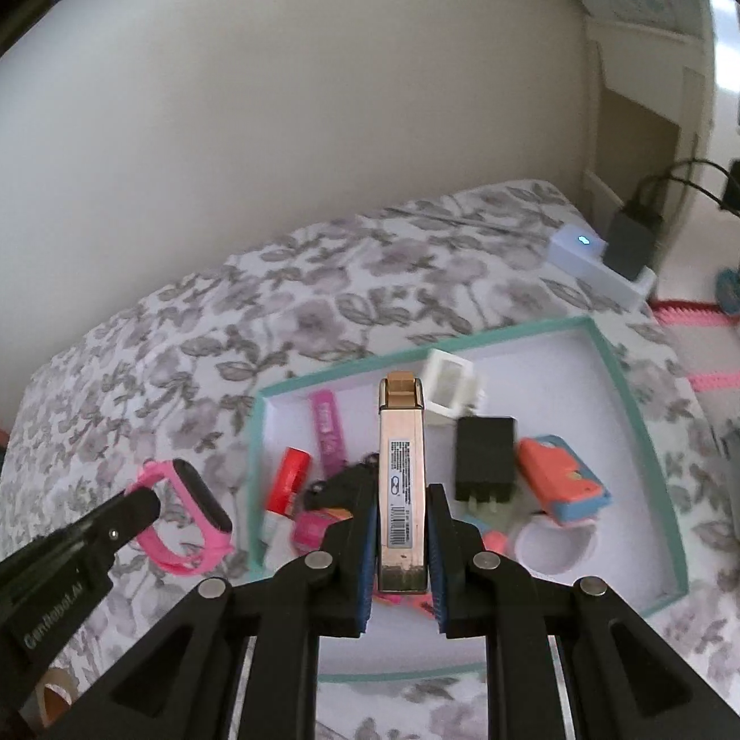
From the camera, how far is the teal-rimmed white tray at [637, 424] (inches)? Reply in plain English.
Measured from the camera, the teal-rimmed white tray at [637, 424] is 8.3 inches away.

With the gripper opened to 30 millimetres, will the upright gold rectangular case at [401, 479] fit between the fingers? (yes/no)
Yes.

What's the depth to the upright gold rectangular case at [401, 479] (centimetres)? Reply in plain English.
In camera coordinates, the upright gold rectangular case at [401, 479] has a depth of 11.2 centimetres.

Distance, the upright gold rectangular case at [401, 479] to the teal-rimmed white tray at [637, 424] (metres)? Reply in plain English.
From the upright gold rectangular case at [401, 479] to the teal-rimmed white tray at [637, 424] it is 0.200 metres.

